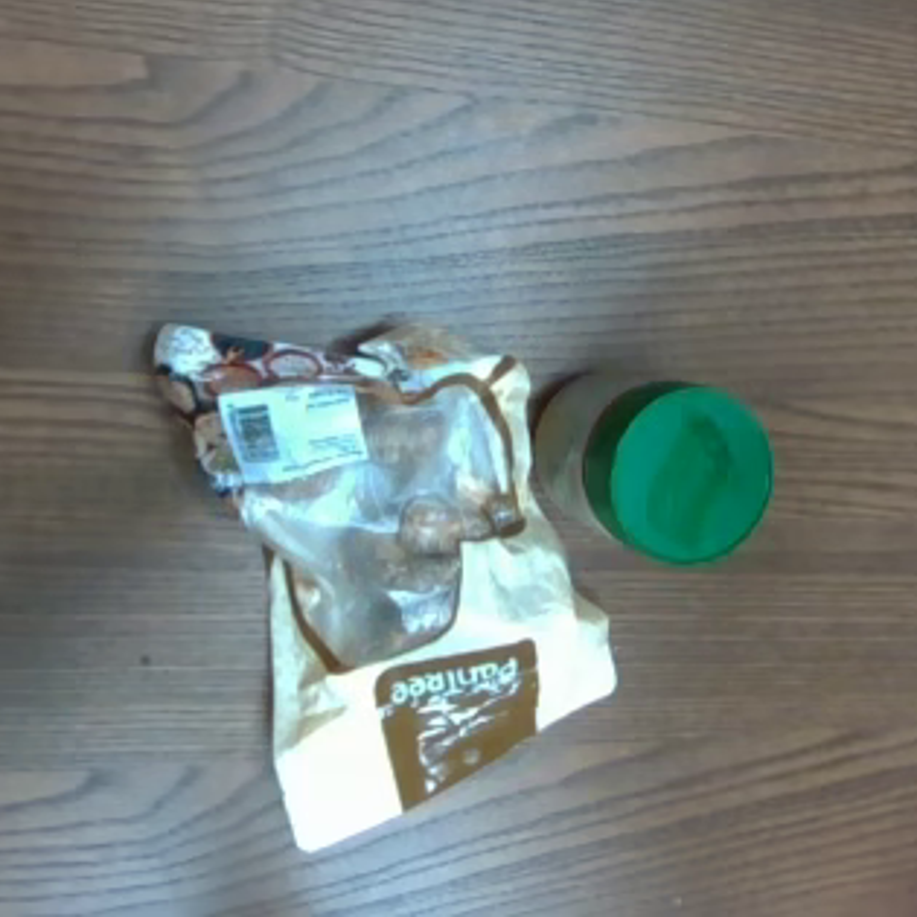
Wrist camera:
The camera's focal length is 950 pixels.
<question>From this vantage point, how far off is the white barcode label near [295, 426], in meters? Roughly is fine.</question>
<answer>Around 0.35 meters.</answer>
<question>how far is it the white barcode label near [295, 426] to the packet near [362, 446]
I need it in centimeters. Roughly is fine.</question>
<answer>Best guess: 3 centimeters.</answer>
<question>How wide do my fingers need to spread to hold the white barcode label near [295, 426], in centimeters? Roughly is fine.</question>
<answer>Roughly 5 centimeters.</answer>
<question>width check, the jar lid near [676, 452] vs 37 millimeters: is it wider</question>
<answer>Yes.</answer>
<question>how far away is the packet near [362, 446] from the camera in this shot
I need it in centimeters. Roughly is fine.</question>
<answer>Estimated at 35 centimeters.</answer>
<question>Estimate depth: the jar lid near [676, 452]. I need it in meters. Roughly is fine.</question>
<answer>I'd say 0.34 meters.</answer>
